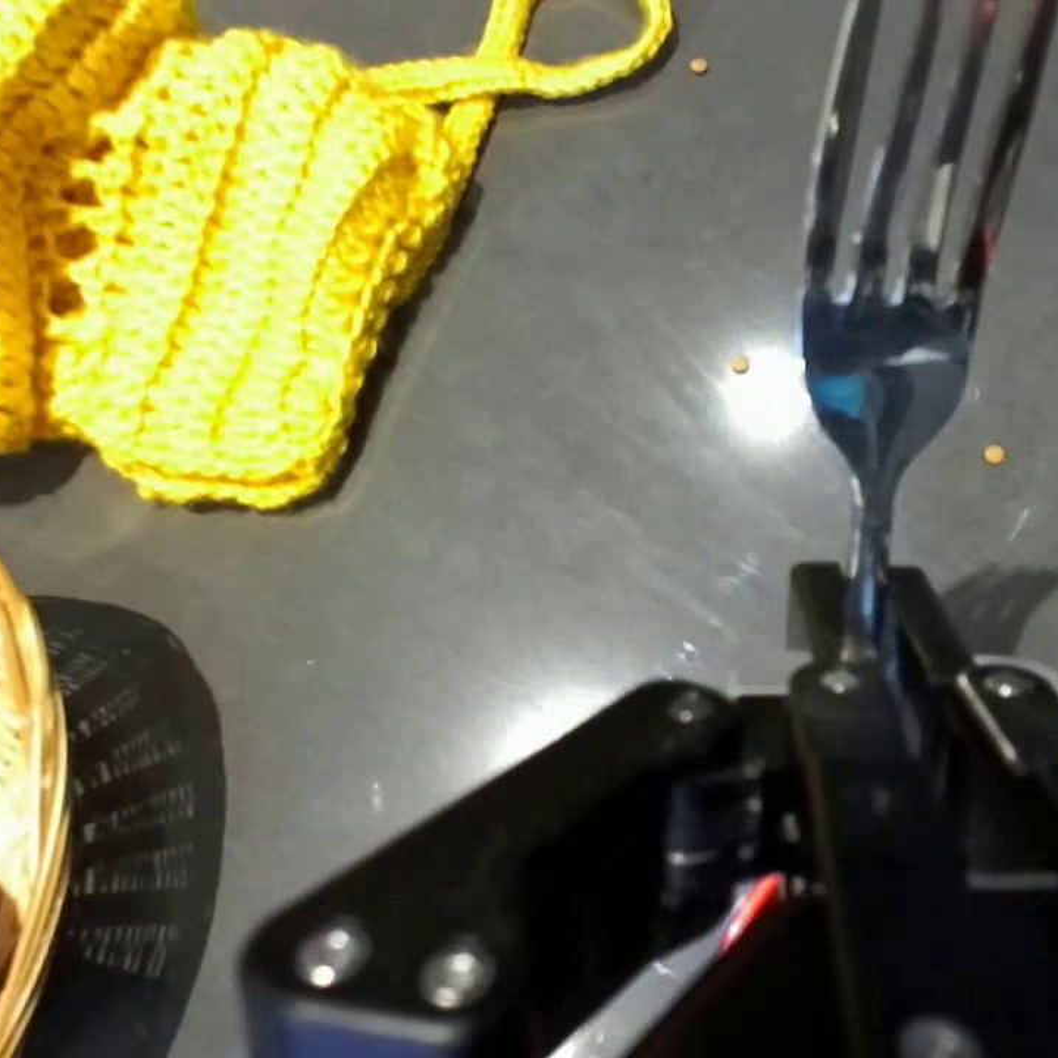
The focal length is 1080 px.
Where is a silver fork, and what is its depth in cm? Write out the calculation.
Pixel: (883, 335)
Edges: (802, 292), (973, 335)
Size in the image = sqrt((973 - 802)^2 + (335 - 292)^2) = 176 px
Physical size: about 2.5 cm
Distance = focal length * physical size / size in the image = 1080 * 2.5 / 176 = 15.3 cm
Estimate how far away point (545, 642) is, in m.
0.308
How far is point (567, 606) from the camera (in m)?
0.310
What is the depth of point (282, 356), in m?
0.316
